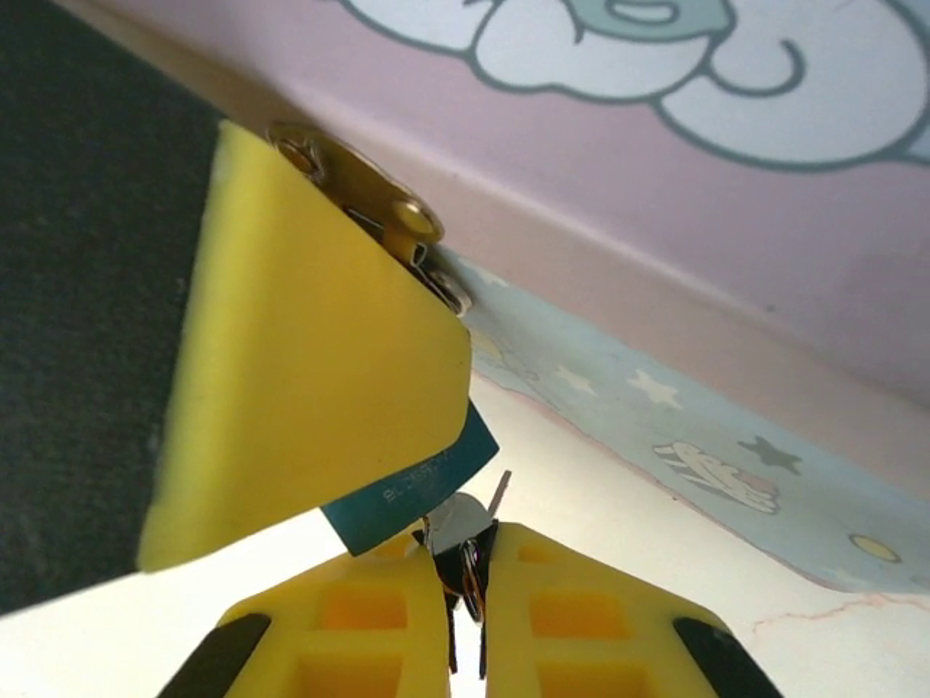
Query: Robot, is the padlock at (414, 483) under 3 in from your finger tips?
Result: yep
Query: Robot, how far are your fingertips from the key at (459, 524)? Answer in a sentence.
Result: The gap between the jaw tips and the key at (459, 524) is about 1.2 cm.
